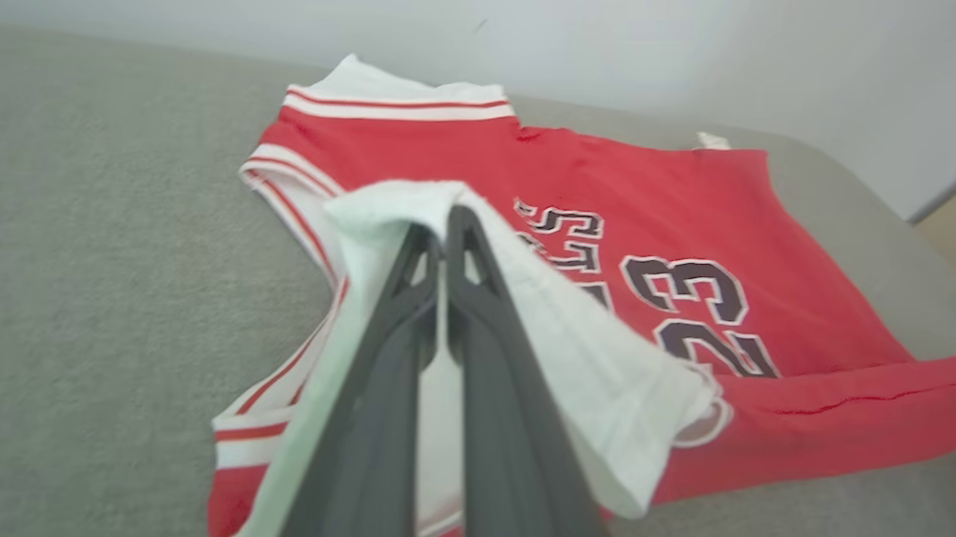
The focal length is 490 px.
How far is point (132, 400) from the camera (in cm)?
17.1
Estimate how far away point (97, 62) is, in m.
0.302
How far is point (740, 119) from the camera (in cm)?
73.2
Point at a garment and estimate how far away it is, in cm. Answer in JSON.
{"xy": [660, 226], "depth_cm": 32.8}
